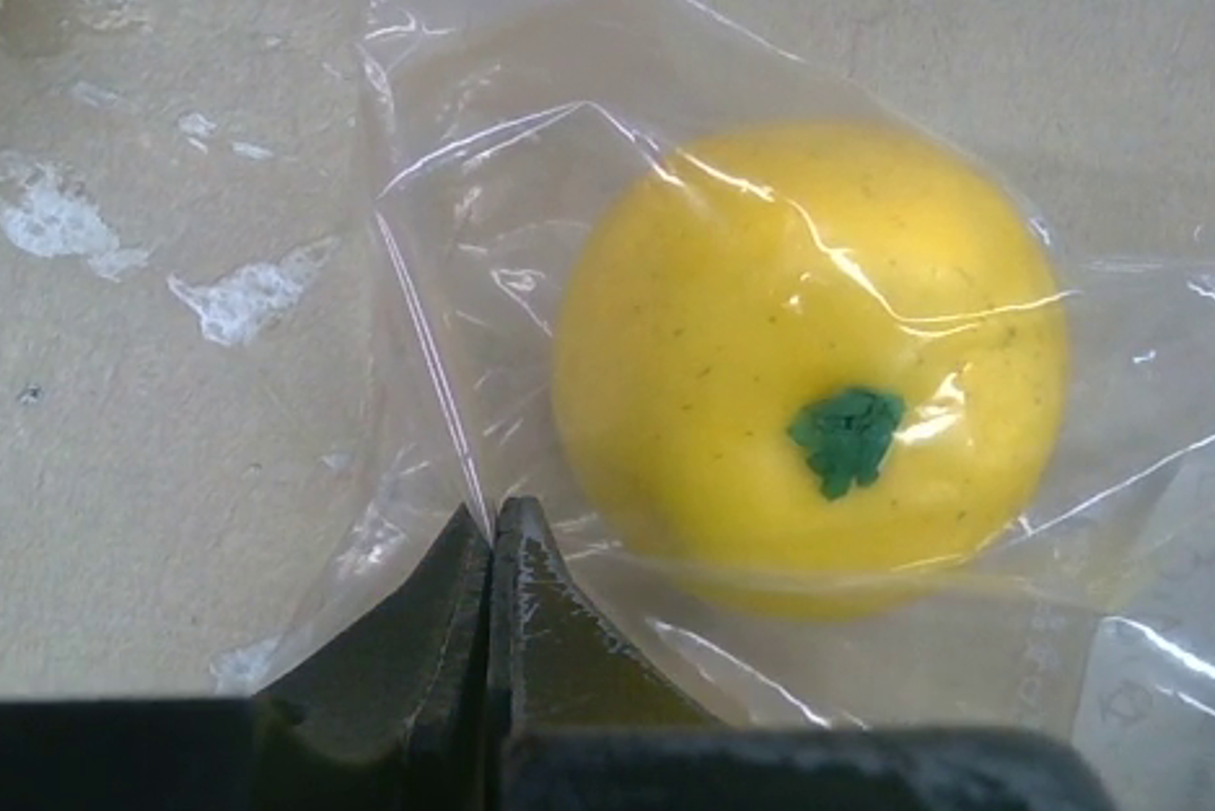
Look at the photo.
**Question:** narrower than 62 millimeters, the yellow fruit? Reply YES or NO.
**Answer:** NO

